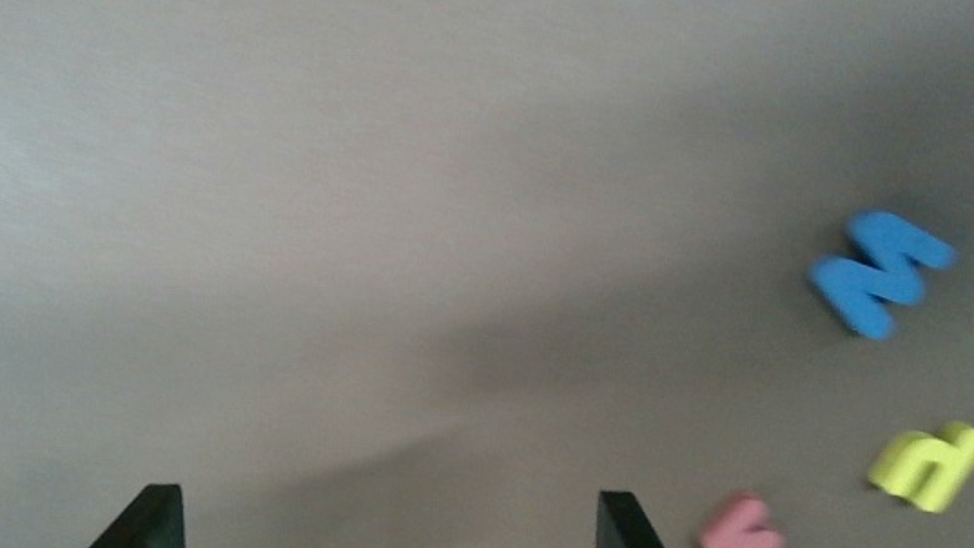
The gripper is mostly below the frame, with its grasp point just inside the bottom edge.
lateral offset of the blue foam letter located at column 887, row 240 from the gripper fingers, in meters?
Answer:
right: 0.159 meters
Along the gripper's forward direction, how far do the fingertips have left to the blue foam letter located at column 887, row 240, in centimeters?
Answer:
roughly 7.1 centimeters
